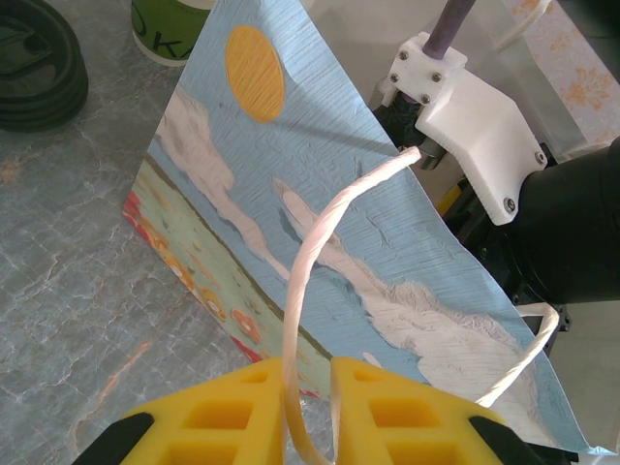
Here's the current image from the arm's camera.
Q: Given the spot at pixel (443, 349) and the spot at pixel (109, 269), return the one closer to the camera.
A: spot at pixel (443, 349)
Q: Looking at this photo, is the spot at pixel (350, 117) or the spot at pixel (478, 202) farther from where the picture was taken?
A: spot at pixel (478, 202)
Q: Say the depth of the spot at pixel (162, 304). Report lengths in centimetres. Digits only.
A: 32.0
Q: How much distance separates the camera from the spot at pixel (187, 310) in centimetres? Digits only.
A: 32.9
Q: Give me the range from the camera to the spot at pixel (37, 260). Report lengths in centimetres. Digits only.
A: 28.2
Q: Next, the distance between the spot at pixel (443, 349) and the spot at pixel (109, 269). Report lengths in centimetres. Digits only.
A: 26.1
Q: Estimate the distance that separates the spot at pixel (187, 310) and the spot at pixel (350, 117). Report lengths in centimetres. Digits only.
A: 25.9
